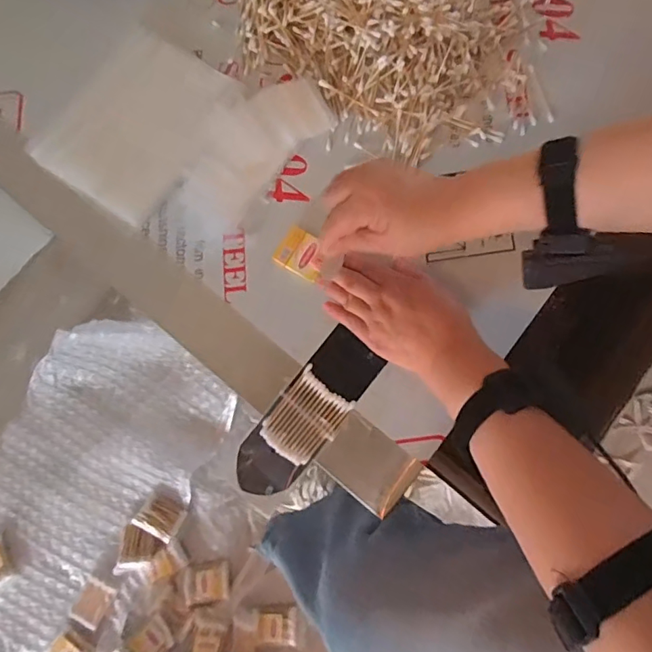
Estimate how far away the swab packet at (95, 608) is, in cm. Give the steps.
Edge pixels: (106, 583), (81, 628)
Real size: about 8.8 cm
Size in the image = sqrt((106 - 81)^2 + (628 - 583)^2) = 51 px
Focal length: about 490 px
Distance = focal length * real size / size in the image = 490 * 8.8 / 51 = 84.5 cm
